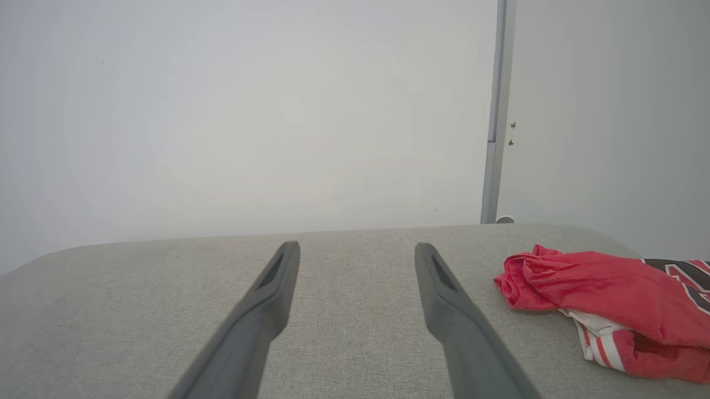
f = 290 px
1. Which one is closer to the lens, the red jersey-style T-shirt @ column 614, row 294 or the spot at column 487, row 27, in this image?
The red jersey-style T-shirt @ column 614, row 294
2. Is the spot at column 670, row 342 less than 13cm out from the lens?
No
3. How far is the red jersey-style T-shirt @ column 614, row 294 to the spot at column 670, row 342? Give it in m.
0.05m
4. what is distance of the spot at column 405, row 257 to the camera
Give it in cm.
39cm
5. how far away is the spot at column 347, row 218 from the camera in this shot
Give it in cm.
69cm
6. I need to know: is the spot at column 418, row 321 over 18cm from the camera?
Yes
